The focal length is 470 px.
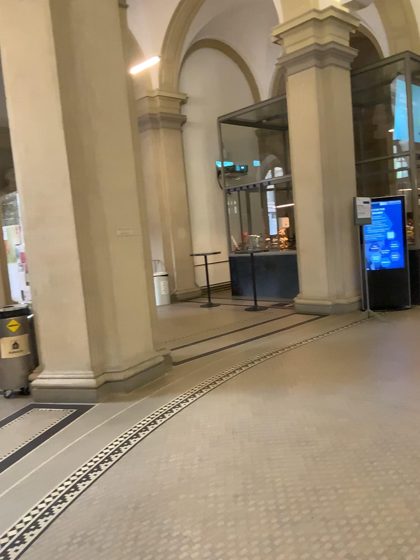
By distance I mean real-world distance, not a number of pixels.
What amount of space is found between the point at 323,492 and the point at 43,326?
3.08 metres

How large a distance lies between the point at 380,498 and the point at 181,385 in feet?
7.97

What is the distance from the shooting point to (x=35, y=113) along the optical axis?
4.30 metres

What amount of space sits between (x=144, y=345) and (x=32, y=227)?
5.39 ft

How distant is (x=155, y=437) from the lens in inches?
136

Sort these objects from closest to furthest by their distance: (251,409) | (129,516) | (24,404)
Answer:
1. (129,516)
2. (251,409)
3. (24,404)

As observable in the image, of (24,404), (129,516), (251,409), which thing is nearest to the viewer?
(129,516)

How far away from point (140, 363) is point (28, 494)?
218cm

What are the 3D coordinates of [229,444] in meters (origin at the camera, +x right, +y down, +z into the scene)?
(0.13, 1.15, 3.24)

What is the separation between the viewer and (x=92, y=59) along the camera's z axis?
447 cm

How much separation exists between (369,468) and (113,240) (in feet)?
9.93

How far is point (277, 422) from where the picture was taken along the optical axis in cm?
354

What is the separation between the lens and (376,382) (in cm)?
420

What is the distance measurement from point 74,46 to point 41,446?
3.52 meters

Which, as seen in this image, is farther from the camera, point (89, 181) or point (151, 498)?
point (89, 181)

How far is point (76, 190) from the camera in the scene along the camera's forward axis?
4387 mm

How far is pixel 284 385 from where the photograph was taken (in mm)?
4359

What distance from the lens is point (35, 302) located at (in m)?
4.53

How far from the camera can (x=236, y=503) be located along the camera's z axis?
2.54m

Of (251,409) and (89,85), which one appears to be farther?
(89,85)

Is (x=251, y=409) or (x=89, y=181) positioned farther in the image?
(x=89, y=181)

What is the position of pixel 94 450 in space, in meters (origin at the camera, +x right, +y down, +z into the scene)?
(-0.83, 1.22, 3.31)

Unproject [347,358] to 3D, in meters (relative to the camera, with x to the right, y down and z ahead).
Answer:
(1.45, 0.85, 4.96)
